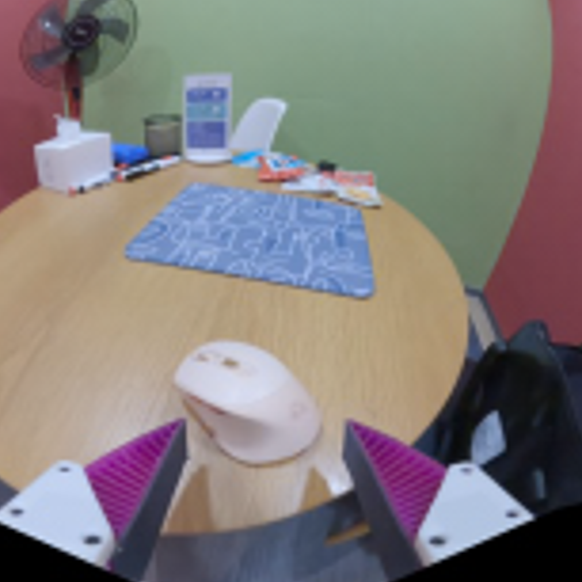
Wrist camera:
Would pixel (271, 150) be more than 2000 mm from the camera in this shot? no
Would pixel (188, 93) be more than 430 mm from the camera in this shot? yes
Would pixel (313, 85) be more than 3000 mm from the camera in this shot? no
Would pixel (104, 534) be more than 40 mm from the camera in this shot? yes
